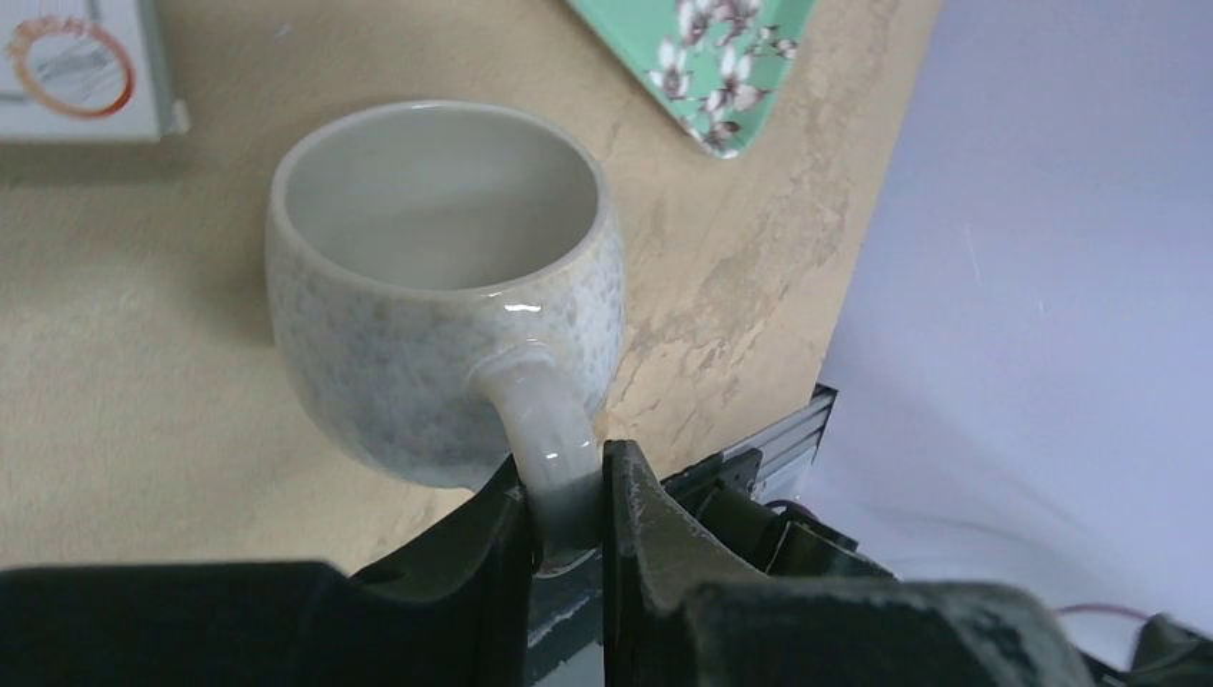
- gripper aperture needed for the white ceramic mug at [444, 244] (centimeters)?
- 8 cm
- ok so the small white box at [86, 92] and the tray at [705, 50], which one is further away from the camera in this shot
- The tray
